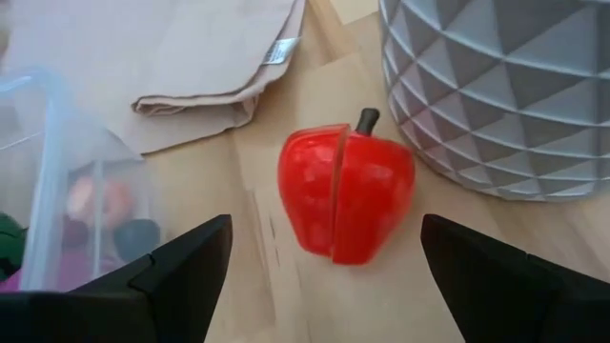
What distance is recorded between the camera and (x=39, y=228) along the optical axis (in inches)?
4.02

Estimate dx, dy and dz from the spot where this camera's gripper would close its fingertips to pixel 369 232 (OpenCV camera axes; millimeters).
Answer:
(15, 3, 7)

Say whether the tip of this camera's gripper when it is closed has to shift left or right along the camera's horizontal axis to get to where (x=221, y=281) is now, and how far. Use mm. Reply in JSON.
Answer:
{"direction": "left", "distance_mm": 36}

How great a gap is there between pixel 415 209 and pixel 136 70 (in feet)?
0.735

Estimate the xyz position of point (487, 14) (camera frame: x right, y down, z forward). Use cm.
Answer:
(4.1, -3.6, 6.8)

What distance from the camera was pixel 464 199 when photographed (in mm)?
147

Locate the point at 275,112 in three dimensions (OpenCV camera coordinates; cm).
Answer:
(-1.6, -3.9, 19.5)

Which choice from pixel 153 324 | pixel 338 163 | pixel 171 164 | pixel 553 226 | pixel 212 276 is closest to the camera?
pixel 153 324

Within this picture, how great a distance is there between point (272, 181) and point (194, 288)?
10.3 cm

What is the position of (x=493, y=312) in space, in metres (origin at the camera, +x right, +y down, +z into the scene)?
(0.046, 0.033, 0.074)

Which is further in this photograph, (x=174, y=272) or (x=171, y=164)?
(x=171, y=164)

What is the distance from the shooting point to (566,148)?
0.093m

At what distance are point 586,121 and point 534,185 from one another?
0.044 m

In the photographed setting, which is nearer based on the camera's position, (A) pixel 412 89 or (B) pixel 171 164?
(A) pixel 412 89

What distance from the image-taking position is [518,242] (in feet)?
0.440

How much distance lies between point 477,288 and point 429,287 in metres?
0.061

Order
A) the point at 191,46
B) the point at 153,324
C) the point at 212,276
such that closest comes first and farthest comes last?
1. the point at 153,324
2. the point at 212,276
3. the point at 191,46

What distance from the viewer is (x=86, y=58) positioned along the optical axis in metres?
0.263

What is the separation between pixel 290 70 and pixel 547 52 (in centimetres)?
15.8

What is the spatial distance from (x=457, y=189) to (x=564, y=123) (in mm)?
69

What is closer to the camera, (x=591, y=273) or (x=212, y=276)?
(x=212, y=276)

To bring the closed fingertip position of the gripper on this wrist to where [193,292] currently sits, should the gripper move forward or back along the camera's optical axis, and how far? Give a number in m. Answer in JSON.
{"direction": "back", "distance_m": 0.032}

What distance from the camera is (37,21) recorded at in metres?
0.312

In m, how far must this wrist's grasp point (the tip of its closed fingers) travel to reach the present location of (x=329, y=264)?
0.049

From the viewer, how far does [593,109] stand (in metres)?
0.077

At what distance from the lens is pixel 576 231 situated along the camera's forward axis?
0.131m

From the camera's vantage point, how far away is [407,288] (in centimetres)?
13.9
